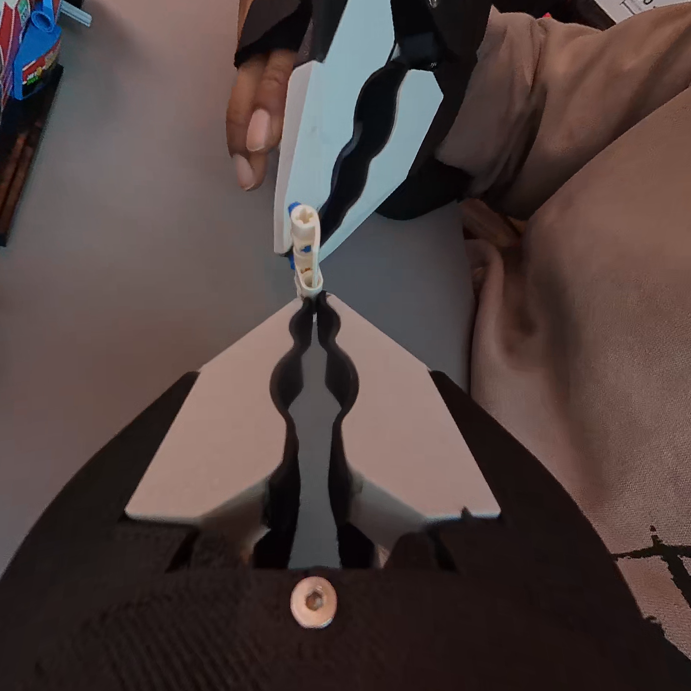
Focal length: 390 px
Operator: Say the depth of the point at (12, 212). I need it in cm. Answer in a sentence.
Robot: The z-distance from the camera to the point at (12, 212) is 12.7cm.
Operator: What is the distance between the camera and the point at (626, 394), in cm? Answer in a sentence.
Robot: The range from the camera to the point at (626, 394) is 20.6cm.
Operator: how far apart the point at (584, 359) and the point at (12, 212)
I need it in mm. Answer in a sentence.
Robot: As the crow flies, the point at (584, 359) to the point at (12, 212) is 273mm.
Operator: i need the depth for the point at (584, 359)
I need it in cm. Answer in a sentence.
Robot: The distance from the camera to the point at (584, 359) is 22.7cm.
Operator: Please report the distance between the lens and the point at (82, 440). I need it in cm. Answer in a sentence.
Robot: The camera sees the point at (82, 440) at a depth of 12.3cm.
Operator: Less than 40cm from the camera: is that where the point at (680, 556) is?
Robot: yes
